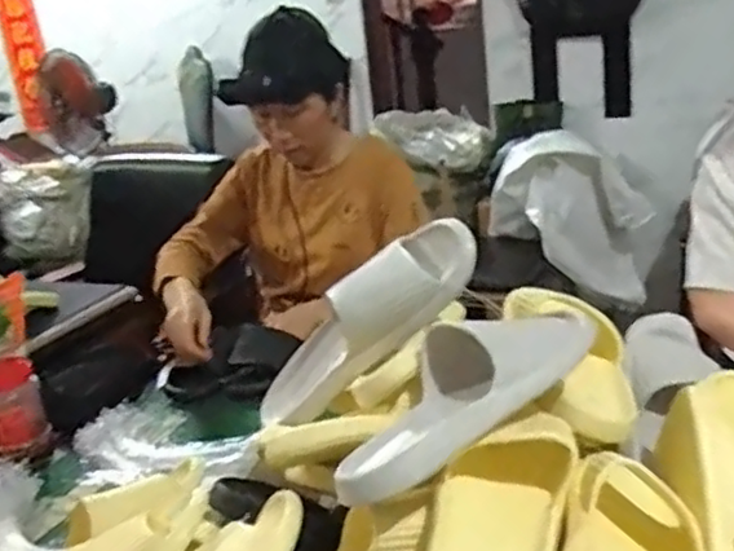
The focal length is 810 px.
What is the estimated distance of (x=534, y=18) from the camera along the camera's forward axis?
2397 millimetres

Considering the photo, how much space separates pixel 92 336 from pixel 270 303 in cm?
31.8

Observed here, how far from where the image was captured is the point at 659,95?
7.825 feet

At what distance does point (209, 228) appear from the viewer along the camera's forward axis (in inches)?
58.10

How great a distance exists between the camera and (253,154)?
4.880 ft

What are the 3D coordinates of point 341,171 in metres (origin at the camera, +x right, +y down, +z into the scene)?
(-0.044, -0.182, 1.410)

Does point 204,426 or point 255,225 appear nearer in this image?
point 204,426

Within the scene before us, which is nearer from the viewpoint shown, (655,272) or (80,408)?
(80,408)

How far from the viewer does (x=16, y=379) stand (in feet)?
3.542

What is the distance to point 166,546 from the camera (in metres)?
0.656

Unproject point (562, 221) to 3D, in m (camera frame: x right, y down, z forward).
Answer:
(0.514, -0.141, 2.112)

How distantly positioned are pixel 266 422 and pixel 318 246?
23.80 inches

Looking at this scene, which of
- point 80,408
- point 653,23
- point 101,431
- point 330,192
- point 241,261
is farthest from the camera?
point 653,23

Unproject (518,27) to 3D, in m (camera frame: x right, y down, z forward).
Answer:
(0.459, -0.748, 2.431)

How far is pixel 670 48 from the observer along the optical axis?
92.06 inches

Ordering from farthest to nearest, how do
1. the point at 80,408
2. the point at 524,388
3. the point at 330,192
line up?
the point at 330,192 → the point at 80,408 → the point at 524,388

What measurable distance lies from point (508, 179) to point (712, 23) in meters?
0.741

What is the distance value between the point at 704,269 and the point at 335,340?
27.52 inches

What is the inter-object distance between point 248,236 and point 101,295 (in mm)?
289

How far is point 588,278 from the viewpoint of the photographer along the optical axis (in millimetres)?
2138

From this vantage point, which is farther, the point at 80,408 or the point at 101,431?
the point at 80,408

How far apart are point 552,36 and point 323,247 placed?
1384mm

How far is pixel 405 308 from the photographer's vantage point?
0.766 metres
